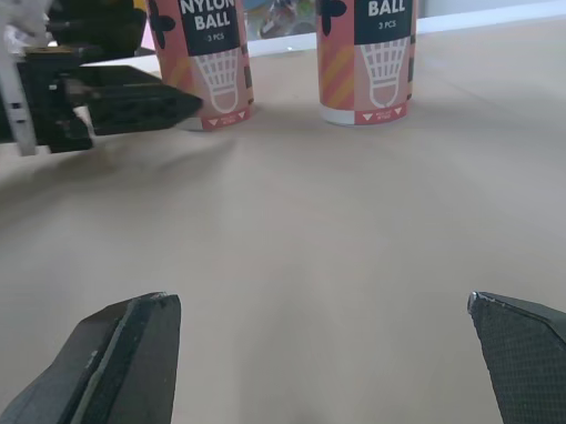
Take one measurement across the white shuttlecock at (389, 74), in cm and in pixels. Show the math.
Physical size ≈ 3.8 cm
Edge pixels: (384, 42), (393, 100)
Size in the image = √((393 - 384)² + (100 - 42)²) = 59 px
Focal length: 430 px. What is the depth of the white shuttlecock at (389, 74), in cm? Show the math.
Depth = focal length × physical size / size in the image = 430 × 3.8 / 59 = 27.7 cm
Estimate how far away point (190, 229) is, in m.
0.21
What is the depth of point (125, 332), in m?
0.07
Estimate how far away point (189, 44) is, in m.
0.30
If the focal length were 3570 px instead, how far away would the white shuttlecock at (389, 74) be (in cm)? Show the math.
Depth = focal length × physical size / size in the image = 3570 × 3.8 / 59 = 229.9 cm
